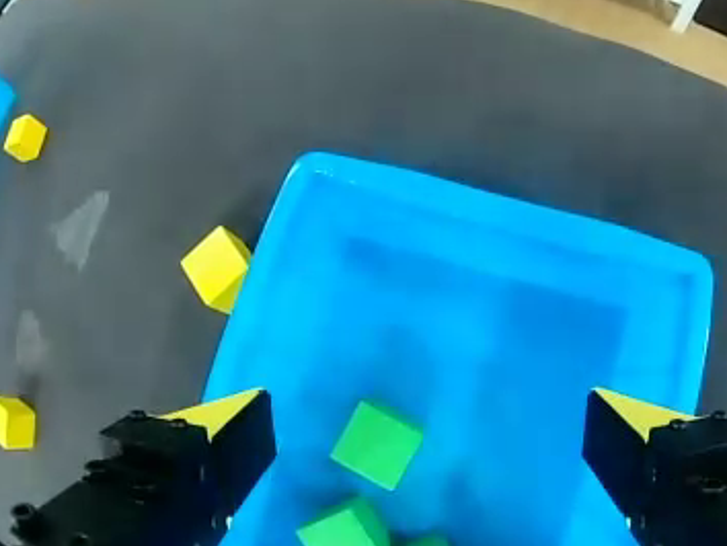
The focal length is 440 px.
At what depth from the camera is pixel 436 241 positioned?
0.645ft

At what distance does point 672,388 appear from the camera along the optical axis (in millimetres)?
123

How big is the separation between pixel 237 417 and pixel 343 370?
11.2cm

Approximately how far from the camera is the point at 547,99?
0.752 ft

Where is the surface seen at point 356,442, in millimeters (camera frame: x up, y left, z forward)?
(-69, 5, 169)

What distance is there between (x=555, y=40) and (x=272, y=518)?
33.7 centimetres

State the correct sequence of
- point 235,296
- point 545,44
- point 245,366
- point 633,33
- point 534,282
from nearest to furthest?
point 245,366, point 534,282, point 235,296, point 545,44, point 633,33

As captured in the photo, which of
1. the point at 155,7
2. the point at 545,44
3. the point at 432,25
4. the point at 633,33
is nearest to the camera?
the point at 545,44

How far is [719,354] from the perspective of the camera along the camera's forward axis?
173mm

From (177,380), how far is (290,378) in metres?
0.079

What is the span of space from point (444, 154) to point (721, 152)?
181 millimetres

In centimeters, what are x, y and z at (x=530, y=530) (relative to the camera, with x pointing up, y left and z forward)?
(-12.7, -7.4, 17.2)

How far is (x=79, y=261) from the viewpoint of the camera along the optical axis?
0.273m

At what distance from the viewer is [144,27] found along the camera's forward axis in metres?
0.330

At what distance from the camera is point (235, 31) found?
29.6 centimetres

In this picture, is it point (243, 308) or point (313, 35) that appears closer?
point (243, 308)

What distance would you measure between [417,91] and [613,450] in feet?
0.738

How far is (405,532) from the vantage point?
186 mm

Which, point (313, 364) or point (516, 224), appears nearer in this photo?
point (516, 224)

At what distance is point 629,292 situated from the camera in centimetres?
17.0

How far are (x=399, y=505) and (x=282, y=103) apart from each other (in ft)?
0.800

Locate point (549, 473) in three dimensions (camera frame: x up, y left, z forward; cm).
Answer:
(-9.7, -8.3, 17.7)
